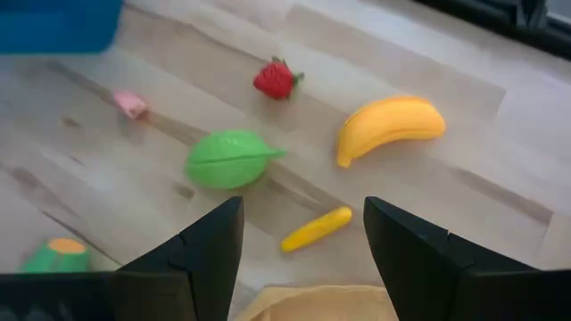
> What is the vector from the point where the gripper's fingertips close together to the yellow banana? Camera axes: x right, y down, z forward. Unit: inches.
(3.0, -1.8, 5.1)
